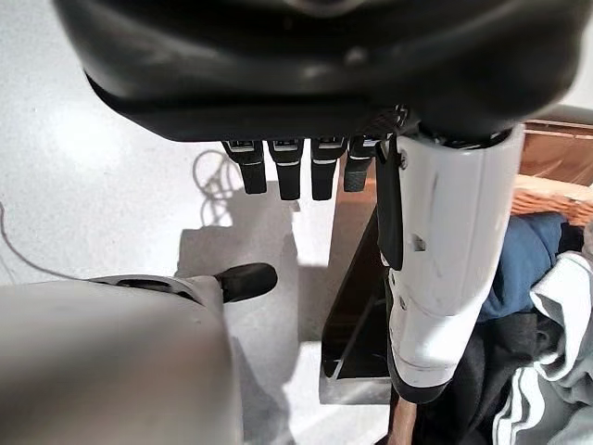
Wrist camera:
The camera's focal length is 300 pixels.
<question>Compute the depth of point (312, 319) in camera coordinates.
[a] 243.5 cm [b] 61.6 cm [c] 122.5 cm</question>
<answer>[b] 61.6 cm</answer>
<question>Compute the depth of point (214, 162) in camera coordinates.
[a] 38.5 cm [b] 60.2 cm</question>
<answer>[b] 60.2 cm</answer>
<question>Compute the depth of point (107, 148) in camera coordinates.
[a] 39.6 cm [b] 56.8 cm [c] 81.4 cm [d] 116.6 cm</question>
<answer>[b] 56.8 cm</answer>
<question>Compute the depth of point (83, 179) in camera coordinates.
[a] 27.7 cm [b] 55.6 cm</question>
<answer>[b] 55.6 cm</answer>
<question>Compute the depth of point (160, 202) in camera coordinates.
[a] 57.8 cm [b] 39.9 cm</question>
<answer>[a] 57.8 cm</answer>
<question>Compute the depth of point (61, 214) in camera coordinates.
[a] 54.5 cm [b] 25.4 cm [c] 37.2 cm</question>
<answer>[a] 54.5 cm</answer>
